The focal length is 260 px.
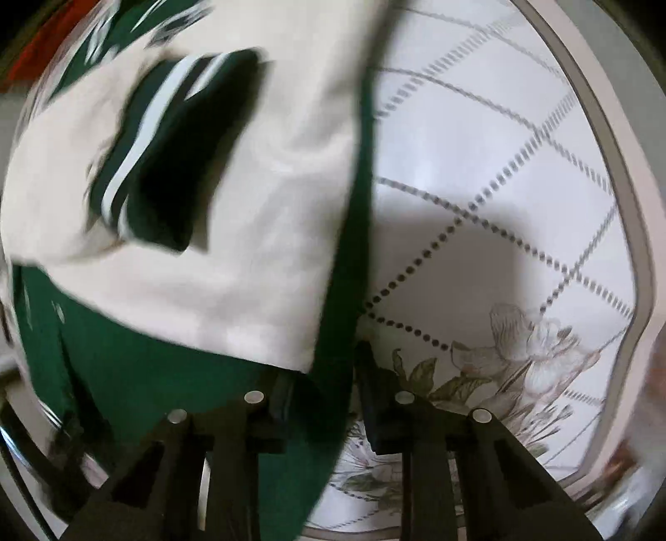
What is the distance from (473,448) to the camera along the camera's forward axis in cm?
5.1

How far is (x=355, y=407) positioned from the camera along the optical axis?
0.09m

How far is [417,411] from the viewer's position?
66mm

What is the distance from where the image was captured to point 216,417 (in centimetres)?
6.5

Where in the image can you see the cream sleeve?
[233, 258]

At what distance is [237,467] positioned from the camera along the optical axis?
0.05m

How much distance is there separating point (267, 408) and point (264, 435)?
0.46 inches

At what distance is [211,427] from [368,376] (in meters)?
0.06

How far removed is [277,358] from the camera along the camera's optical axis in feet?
0.29

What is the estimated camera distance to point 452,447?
2.25 inches

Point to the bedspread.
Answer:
(520, 175)

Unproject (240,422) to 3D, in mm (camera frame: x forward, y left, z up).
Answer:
(64, 27, -41)

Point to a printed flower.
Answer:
[529, 346]

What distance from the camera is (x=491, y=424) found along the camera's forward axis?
5.6 cm

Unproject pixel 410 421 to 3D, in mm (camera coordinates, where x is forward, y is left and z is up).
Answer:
(63, -23, -40)
